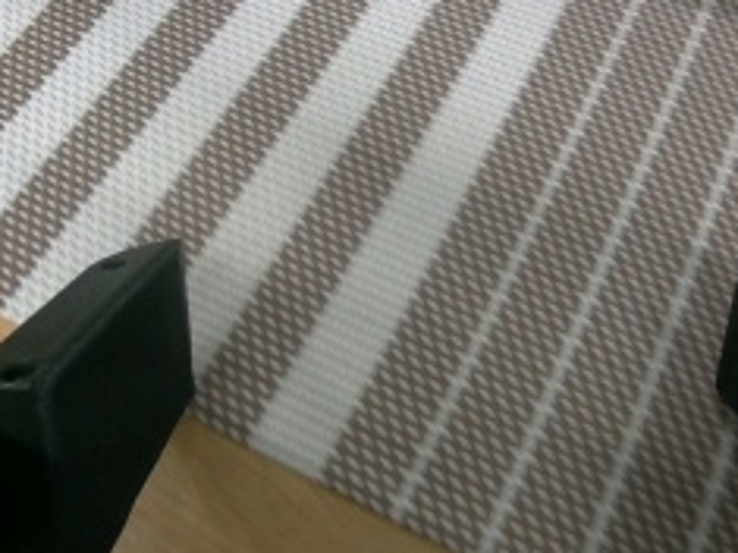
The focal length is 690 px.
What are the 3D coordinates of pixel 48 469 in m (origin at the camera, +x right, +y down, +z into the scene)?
(-0.029, 0.017, 0.062)

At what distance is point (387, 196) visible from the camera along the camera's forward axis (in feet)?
0.374

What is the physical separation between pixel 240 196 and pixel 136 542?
5.5cm

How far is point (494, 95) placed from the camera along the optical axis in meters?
0.121

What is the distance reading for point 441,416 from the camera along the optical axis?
0.100 m

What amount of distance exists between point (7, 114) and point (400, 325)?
0.081m

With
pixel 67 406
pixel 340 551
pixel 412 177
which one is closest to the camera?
pixel 67 406

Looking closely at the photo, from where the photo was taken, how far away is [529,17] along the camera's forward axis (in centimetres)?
12.8

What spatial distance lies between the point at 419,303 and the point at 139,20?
7.9 centimetres

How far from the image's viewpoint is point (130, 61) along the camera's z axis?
127 millimetres

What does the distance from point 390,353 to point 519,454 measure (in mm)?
24

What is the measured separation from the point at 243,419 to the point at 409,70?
68 mm

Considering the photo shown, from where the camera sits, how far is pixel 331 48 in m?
0.127

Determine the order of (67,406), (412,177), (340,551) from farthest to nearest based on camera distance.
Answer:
(412,177) → (340,551) → (67,406)

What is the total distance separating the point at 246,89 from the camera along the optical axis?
0.124 m

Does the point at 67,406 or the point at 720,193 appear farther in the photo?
the point at 720,193

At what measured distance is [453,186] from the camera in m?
0.114

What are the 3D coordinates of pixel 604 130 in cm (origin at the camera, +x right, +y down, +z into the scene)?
(4.1, -2.6, 11.8)

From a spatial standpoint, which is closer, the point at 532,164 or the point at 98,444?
the point at 98,444

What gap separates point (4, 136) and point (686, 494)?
125 millimetres

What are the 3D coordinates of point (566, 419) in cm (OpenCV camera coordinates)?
(2.9, 2.1, 9.9)

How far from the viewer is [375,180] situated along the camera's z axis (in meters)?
0.115

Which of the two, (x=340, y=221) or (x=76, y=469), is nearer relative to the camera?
(x=76, y=469)
